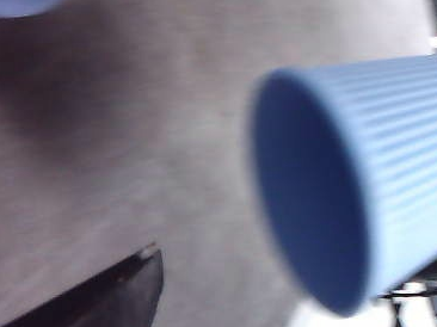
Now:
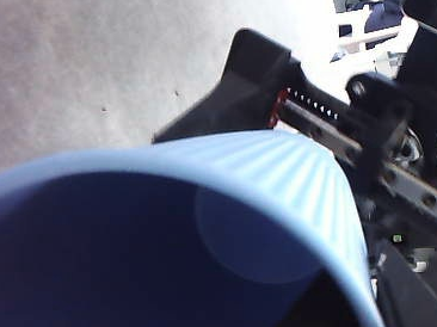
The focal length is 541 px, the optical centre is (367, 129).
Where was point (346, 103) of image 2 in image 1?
moved
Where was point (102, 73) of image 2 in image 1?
[229, 82]
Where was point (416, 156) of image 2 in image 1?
moved
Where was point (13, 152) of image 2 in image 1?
[156, 147]
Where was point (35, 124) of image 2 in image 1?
[173, 124]
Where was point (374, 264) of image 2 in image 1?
on the gripper
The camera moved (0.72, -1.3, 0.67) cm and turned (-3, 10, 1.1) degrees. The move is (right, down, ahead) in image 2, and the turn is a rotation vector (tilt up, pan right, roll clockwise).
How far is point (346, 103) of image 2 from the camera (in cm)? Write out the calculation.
Same point in image 1: it moved, so can't triangulate
Depth ≈ 24.2 cm
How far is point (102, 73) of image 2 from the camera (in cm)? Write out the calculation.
Same point in image 1: (229, 82)
Lens distortion: small
Without the rotation = (229, 82) rotated by (3, -10, -1.1) degrees = (120, 53)
Parallax in y = 53 - 73 = -20 px
Pixels from centre = 53 - 129 = -76 px
Depth = (focal length × move down - pixels from centre × move ahead) / parallax = (541 × (-1.3) - (-76) × 0.67) / (-20) = (-703.3 - (-50.92)) / (-20) = -652.38 / (-20) = 32.6 cm
